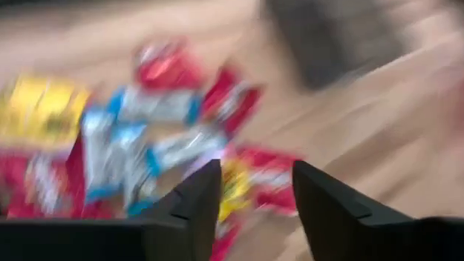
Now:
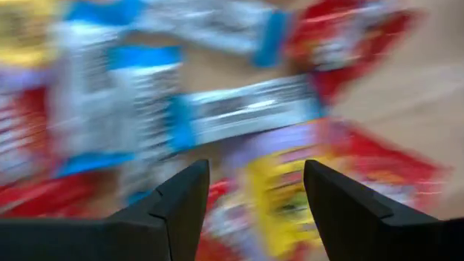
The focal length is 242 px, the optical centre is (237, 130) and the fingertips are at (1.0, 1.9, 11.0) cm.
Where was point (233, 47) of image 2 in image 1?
[174, 117]
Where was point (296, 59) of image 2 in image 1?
[208, 117]
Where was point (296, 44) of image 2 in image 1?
[207, 109]
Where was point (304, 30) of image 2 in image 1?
[209, 101]
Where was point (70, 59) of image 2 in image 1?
[88, 137]
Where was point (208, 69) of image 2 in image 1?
[163, 130]
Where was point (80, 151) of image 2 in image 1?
[97, 186]
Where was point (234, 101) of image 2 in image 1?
[180, 143]
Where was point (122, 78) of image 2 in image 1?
[117, 143]
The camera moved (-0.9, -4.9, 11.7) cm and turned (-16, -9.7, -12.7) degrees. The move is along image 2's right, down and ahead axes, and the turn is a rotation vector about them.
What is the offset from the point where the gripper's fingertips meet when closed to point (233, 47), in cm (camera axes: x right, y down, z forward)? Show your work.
Match in image 1: (174, 117)
Lens distortion: small
Without the rotation = (174, 117) rotated by (16, 9.7, 12.7) degrees = (226, 38)
Disparity in y = 38 − 47 = -9 px, too small to triangulate
Depth ≈ 13.8 cm
Right of the camera = (x − centre x) × depth / focal length = (233 − 237) × 13.8 / 242 = -0.2 cm
Down from the camera = (y − centre y) × depth / focal length = (47 − 130) × 13.8 / 242 = -4.7 cm
From the fingertips = (right, down, depth) − fingertips = (-0.2, -4.7, 13.8) − (1.0, 1.9, 11.0) = (-1.2, -6.6, 2.8) cm
Between the fingers? no
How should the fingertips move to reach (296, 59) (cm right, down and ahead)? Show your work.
Match in image 1: (208, 117)
Lens distortion: small
Without the rotation = (208, 117) rotated by (16, 9.7, 12.7) degrees = (260, 45)
Disparity in x = 260 − 296 = -36 px
Pixels from centre = 260 − 237 = 23 px
Depth = (focal length × move right − pixels from centre × move ahead) / disparity = (242 × (-0.9) − 23 × 11.7) / (-36) = (-217.8 − 269.1) / (-36) = -486.9 / (-36) = 13.5 cm
Right of the camera = (x − centre x) × depth / focal length = (296 − 237) × 13.5 / 242 = 3.3 cm
Down from the camera = (y − centre y) × depth / focal length = (59 − 130) × 13.5 / 242 = -4.0 cm
From the fingertips = (right, down, depth) − fingertips = (3.3, -4.0, 13.5) − (1.0, 1.9, 11.0) = (2.3, -5.9, 2.5) cm
Between the fingers? no
